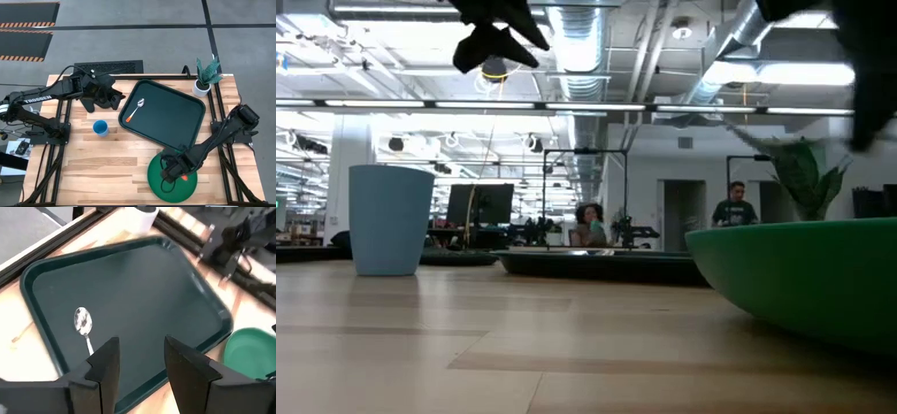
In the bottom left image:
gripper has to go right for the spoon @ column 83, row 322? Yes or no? No
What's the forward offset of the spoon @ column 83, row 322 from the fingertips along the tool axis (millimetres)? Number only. 245
